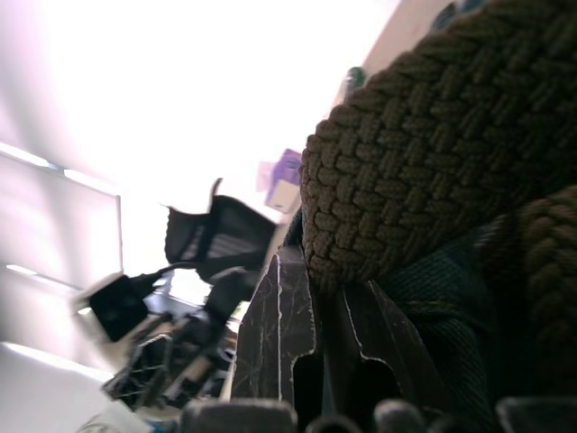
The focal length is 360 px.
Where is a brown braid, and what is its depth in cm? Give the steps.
Location: (460, 134)
Endpoints: (402, 56), (484, 222)
Apparent span = √((484 - 402)² + (222 - 56)²) = 185 px
Real span ≈ 3.4 cm
Depth = focal length × real span / apparent span = 360 × 3.4 / 185 = 6.6 cm
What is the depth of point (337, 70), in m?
0.890
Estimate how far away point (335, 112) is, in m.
0.071
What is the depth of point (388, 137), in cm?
6.5
